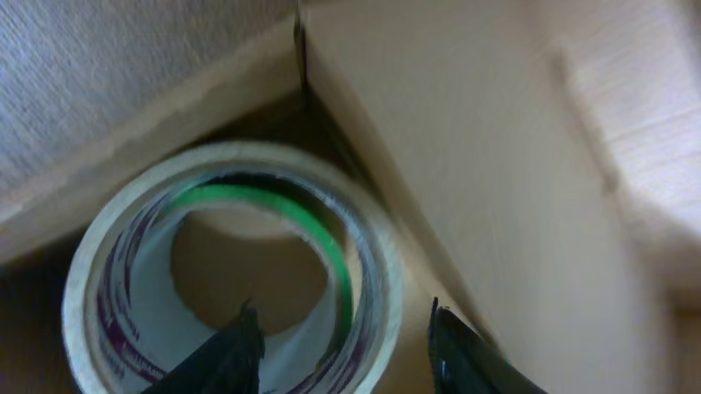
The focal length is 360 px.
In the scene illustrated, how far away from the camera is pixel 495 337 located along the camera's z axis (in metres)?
0.195

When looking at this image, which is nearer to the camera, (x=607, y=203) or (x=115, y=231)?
(x=115, y=231)

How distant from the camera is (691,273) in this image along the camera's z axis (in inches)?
7.91

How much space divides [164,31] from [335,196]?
0.392ft

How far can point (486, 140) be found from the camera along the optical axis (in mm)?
180

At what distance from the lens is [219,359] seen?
6.6 centimetres

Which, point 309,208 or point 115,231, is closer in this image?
point 115,231

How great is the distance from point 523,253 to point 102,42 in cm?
22.9

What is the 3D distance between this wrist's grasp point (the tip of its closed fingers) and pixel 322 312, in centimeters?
8.1

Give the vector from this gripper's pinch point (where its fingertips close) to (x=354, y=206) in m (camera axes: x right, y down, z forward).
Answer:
(0.002, -0.032, 0.013)

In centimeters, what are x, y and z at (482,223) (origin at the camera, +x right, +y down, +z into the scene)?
(7.1, 1.5, 18.5)

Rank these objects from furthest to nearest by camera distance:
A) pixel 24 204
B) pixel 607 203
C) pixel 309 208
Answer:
pixel 607 203, pixel 24 204, pixel 309 208

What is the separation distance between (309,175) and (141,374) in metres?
0.088

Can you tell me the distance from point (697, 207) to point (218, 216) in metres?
0.257

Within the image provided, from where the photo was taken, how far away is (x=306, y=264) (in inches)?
6.97

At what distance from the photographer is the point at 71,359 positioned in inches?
3.93

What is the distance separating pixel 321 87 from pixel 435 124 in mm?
59

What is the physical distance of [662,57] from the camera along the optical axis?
0.182 meters

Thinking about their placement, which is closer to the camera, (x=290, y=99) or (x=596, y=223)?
(x=290, y=99)

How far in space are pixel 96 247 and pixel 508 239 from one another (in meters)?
0.180

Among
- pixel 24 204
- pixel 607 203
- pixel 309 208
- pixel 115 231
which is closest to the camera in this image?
pixel 115 231

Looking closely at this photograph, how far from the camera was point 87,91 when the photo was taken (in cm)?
15.9

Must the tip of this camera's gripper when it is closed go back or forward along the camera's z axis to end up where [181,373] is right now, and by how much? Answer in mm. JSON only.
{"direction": "back", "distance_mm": 34}

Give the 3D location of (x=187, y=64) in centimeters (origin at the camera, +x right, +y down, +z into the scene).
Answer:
(-7.3, -6.0, 16.1)

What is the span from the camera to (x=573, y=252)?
0.192 metres

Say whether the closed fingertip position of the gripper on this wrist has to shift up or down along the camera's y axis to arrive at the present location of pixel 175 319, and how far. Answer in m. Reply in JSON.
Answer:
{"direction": "down", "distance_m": 0.022}

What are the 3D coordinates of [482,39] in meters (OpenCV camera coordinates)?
(0.066, -0.076, 0.172)
